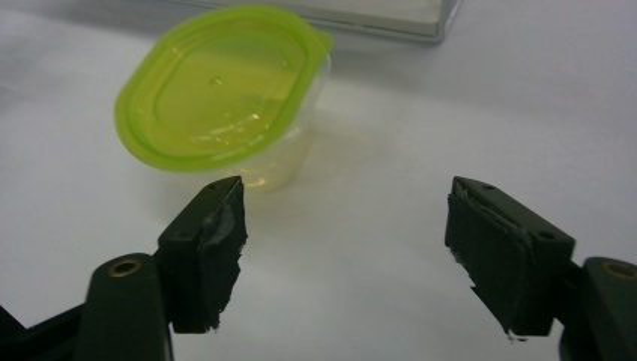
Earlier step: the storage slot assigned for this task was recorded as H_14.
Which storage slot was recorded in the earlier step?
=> The recorded storage slot was H_14.
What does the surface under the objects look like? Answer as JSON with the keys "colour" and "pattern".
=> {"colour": "white", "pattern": "plain"}
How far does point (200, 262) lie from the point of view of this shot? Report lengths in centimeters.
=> 6.7cm
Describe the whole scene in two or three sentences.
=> A small clear plastic container with a yellow-green lid rests on a plain white surface. Behind it, at the top of the picture, is part of a pale object with a clear or silvery edge. Two dark, worn gripper fingers reach in from the lower left and lower right, with nothing between them.
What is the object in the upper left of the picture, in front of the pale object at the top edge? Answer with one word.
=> Container
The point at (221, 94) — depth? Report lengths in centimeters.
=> 15.8cm
